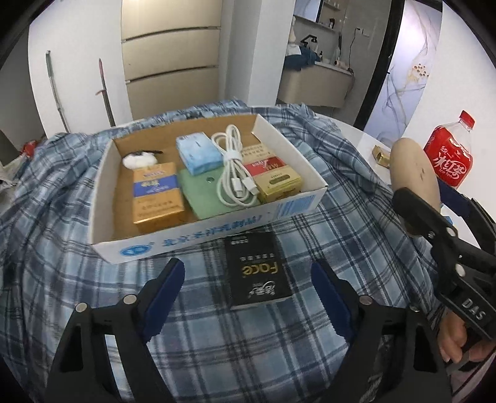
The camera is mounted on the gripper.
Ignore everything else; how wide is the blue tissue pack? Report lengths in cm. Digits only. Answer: 4.8
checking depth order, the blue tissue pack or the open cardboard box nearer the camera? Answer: open cardboard box
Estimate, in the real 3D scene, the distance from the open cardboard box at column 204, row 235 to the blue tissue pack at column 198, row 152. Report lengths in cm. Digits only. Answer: 11.1
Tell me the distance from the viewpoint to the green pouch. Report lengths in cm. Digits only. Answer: 20.9
